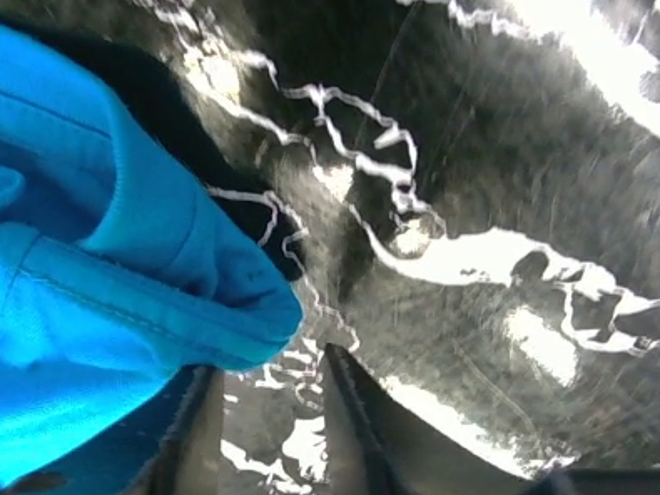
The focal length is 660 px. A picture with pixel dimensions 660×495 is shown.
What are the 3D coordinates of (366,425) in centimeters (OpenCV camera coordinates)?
(0.5, 2.6, 9.7)

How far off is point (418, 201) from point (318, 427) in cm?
8.2

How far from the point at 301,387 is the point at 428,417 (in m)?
0.04

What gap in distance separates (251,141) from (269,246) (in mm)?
27

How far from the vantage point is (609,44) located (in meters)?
0.11

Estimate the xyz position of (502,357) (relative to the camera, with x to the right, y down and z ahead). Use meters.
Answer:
(0.042, 0.027, 0.163)

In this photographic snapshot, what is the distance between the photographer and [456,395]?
17.3cm

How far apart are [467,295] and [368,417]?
58 mm

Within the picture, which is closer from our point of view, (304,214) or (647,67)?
(647,67)

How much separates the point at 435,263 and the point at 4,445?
0.12m

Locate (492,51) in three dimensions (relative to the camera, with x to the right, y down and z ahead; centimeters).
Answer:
(2.7, -3.3, 11.5)

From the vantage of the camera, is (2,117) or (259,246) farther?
(259,246)

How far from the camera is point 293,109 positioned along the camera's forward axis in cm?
12.4

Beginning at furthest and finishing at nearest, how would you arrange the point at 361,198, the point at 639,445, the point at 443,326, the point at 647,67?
the point at 639,445, the point at 443,326, the point at 361,198, the point at 647,67

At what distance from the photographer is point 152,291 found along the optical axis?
0.13 m

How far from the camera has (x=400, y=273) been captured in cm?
14.8

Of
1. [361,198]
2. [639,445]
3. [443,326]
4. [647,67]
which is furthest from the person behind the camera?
[639,445]

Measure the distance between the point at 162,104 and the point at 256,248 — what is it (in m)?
0.04

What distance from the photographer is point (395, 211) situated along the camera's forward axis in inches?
5.41

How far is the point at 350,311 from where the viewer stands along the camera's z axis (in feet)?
0.51

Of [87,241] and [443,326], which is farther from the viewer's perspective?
[443,326]

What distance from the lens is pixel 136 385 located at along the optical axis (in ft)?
0.48

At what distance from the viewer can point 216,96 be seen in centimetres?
12.3
